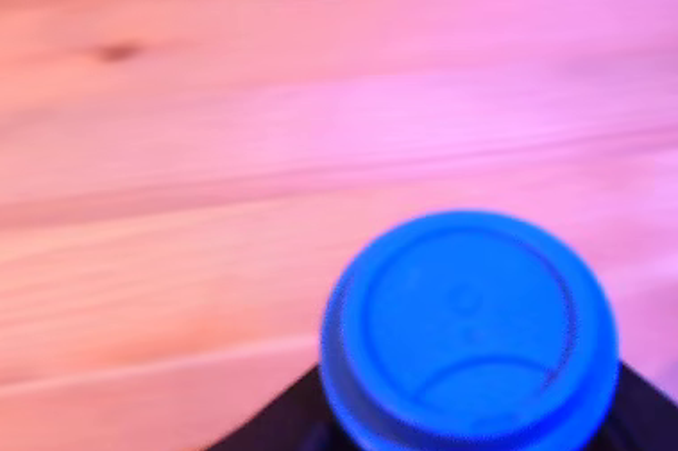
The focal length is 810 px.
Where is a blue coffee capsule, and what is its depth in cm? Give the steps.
Pixel: (467, 348)
Edge pixels: (353, 259), (585, 445)
Size in pixels = √((585 − 353)² + (445 − 259)²) = 297 px
Real size ≈ 3.1 cm
Distance from the camera = focal length × real size ÷ size in pixels = 810 × 3.1 ÷ 297 = 8.5 cm
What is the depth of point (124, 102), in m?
0.253
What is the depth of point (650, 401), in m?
0.100
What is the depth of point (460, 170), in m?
0.248
